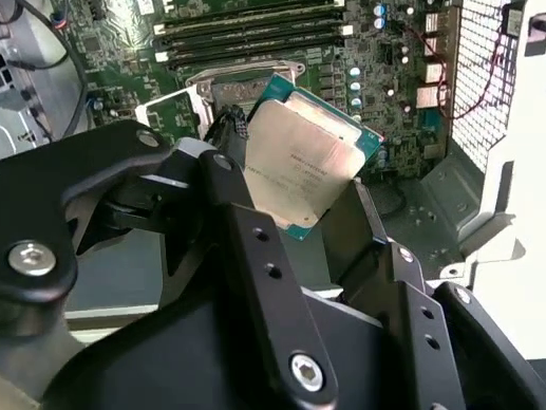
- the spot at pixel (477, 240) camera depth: 11 inches
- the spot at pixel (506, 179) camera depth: 10 inches
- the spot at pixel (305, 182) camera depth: 6 inches
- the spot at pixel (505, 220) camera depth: 10 inches
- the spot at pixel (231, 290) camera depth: 3 inches
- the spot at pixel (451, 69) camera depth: 13 inches
